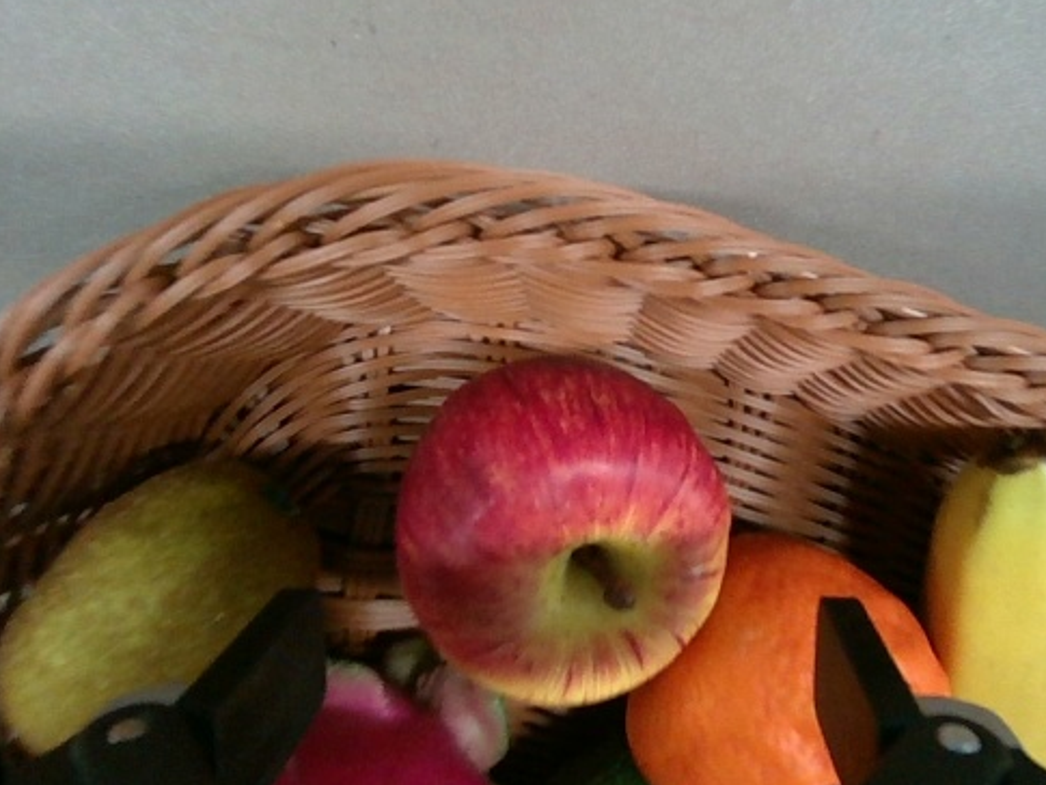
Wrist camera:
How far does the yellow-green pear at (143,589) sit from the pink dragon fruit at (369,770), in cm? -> ~5.8 centimeters
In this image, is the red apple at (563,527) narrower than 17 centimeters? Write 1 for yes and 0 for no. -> 1
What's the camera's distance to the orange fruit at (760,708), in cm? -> ~17.5 centimeters
